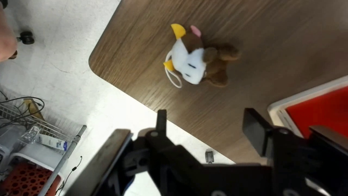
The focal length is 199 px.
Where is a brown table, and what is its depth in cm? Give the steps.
Location: (141, 40)
Edges: (106, 81), (329, 81)
Apparent size = 329 − 106 = 223 px
True size ≈ 24.9 cm
Distance from the camera = focal length × true size / apparent size = 199 × 24.9 / 223 = 22.2 cm
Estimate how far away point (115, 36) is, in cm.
20.9
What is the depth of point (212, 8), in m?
0.18
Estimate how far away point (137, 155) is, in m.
0.11
